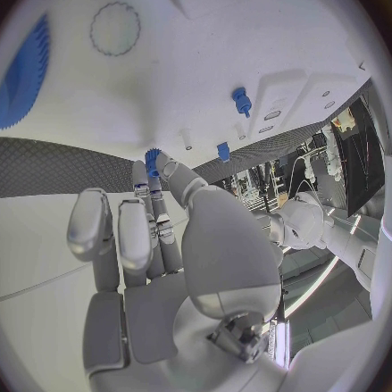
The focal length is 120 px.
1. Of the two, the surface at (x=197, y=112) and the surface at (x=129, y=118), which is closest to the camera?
the surface at (x=129, y=118)
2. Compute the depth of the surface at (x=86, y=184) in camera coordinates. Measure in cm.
14.9 cm
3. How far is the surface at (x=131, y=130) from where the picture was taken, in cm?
9.8 cm
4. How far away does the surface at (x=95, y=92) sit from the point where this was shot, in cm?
4.8 cm
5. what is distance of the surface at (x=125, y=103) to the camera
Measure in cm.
6.8 cm
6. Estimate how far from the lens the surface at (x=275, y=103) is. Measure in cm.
10.9 cm
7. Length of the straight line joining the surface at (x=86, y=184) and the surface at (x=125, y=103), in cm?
16.1 cm
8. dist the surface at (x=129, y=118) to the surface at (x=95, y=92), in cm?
3.5 cm
